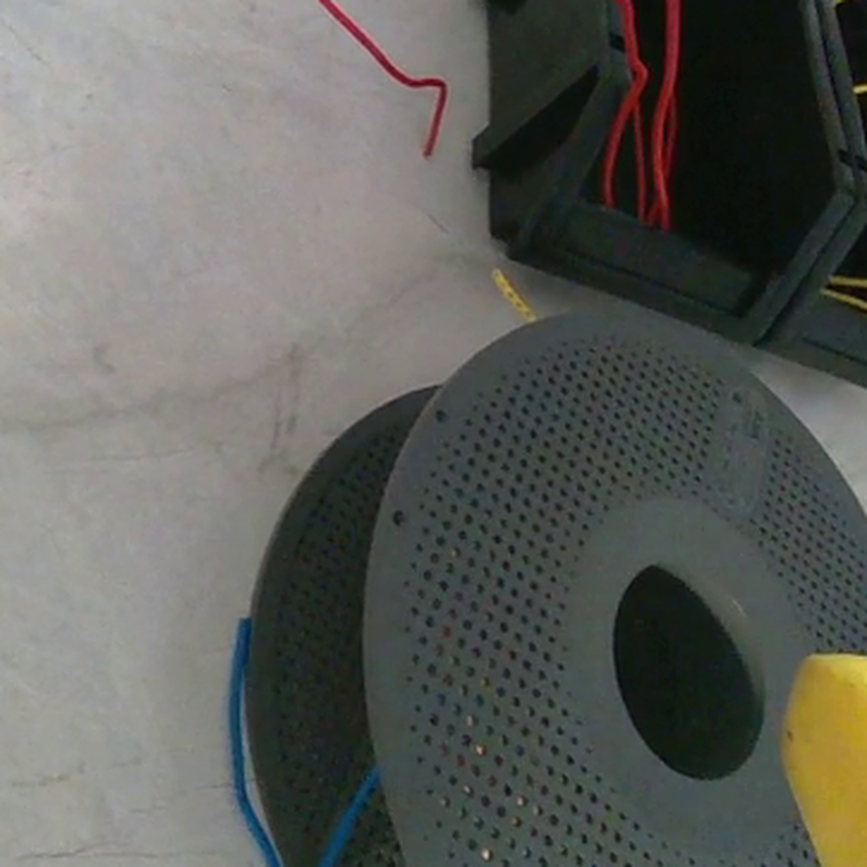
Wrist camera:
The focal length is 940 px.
The sideways direction that takes the gripper away from the perforated spool at column 607, row 616 is left.
the depth move for the perforated spool at column 607, row 616 to reach the bin at column 702, row 89, relative to the camera, is farther
Toward the perforated spool at column 607, row 616, the bin at column 702, row 89 must move in the image in this vertical direction: down.
To avoid the bin at column 702, row 89, the gripper should sidestep left.
